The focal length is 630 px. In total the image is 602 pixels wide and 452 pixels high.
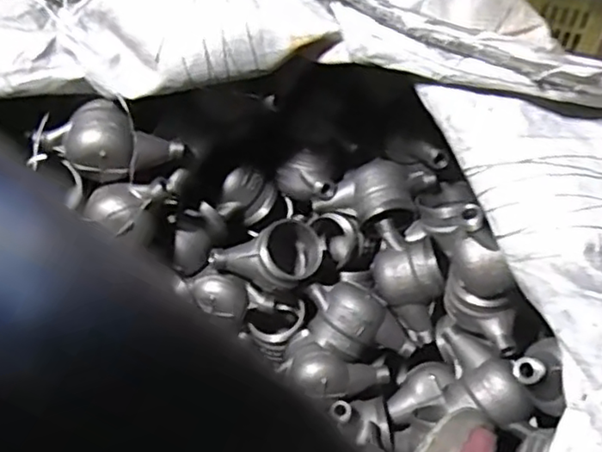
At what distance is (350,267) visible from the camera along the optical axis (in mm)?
838

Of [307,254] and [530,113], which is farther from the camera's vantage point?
[307,254]

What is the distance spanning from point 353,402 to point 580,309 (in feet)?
1.067

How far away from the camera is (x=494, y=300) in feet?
2.280

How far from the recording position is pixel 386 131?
85.6 cm

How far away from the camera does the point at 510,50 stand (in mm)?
529

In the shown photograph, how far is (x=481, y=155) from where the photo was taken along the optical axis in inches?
22.34

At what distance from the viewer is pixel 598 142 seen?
0.556m

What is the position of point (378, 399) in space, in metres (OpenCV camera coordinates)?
(0.098, 0.219, 0.792)

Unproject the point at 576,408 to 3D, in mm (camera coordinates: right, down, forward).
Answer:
(244, 162, 564)

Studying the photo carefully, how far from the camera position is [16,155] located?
66.9cm

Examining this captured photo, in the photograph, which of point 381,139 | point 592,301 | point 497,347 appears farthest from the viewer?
point 381,139

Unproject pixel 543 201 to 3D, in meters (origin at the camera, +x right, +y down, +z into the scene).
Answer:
(0.202, -0.020, 0.537)

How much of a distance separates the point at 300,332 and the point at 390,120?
30.4 centimetres

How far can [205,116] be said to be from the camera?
71.2 cm

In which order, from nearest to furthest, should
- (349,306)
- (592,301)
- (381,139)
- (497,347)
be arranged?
(592,301) → (497,347) → (349,306) → (381,139)

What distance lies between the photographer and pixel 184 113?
0.704 meters

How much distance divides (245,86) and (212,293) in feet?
0.825

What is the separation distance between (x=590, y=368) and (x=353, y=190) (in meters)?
0.367

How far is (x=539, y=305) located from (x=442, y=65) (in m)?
0.223

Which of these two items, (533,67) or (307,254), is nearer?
(533,67)

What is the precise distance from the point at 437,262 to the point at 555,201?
22.9 cm

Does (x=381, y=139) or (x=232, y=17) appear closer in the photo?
(x=232, y=17)
